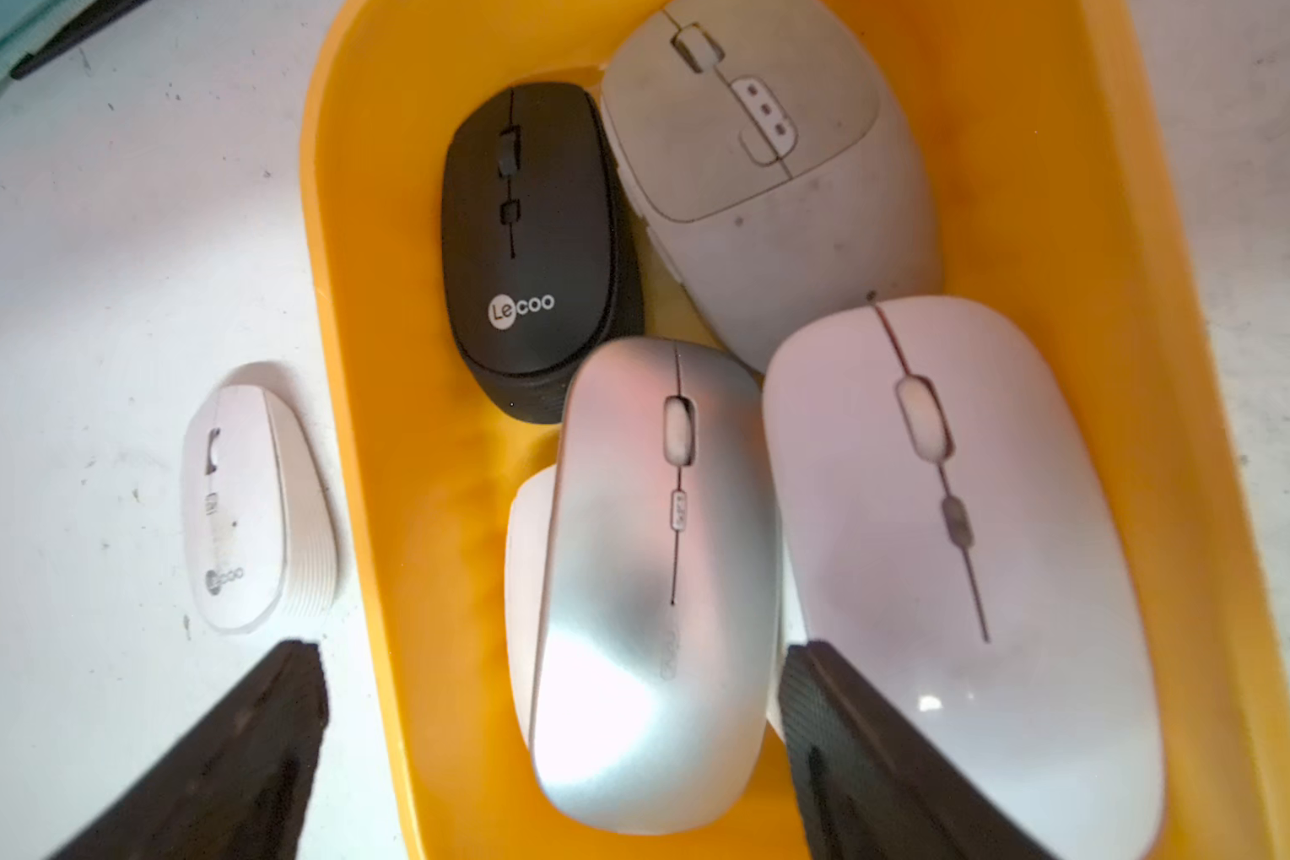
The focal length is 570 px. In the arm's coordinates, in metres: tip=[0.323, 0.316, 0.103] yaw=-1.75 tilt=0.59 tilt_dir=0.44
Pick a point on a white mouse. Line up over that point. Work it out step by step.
White mouse: at (953, 538)
Going straight down, the gripper lands at: (630, 585)
Error right in the image: about 0.064 m
Error up in the image: about 0.018 m
Image right, in the arm's axes = (cos(yaw), sin(yaw)) = (cos(-1.75), sin(-1.75)) = (-0.178, -0.984)
Image up, in the arm's axes = (-sin(yaw), cos(yaw)) = (0.984, -0.178)
Move = error right * image right + error up * image up = 0.064 * (-0.178, -0.984) + 0.018 * (0.984, -0.178) = (0.006, -0.066) m
Target = tip + move = (0.323, 0.316) + (0.006, -0.066) = (0.329, 0.250) m
Length of the move = sqrt(0.006^2 + (-0.066)^2) = 0.066 m
Already lined up (within 0.02 m)? 0.066 >= 0.02, so no
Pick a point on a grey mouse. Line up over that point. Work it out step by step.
Grey mouse: at (655, 664)
Going straight down, the gripper lands at: (630, 585)
Error right in the image: about 0.005 m
Error up in the image: about -0.017 m
Image right, in the arm's axes = (cos(yaw), sin(yaw)) = (cos(-1.75), sin(-1.75)) = (-0.178, -0.984)
Image up, in the arm's axes = (-sin(yaw), cos(yaw)) = (0.984, -0.178)
Move = error right * image right + error up * image up = 0.005 * (-0.178, -0.984) + (-0.017) * (0.984, -0.178) = (-0.018, -0.002) m
Target = tip + move = (0.323, 0.316) + (-0.018, -0.002) = (0.305, 0.314) m
Length of the move = sqrt((-0.018)^2 + (-0.002)^2) = 0.018 m
Already lined up (within 0.02 m)? 0.018 < 0.02, so yes
